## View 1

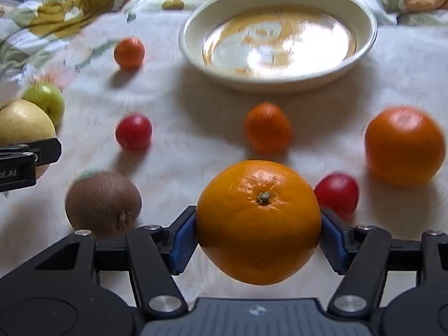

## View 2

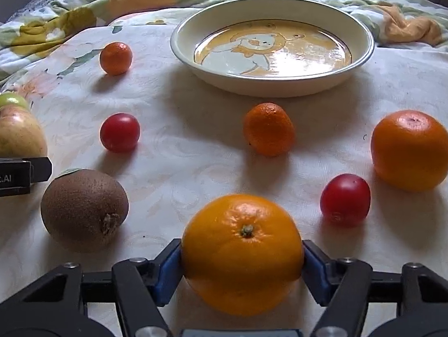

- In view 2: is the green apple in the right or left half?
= left
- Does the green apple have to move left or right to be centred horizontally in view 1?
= right
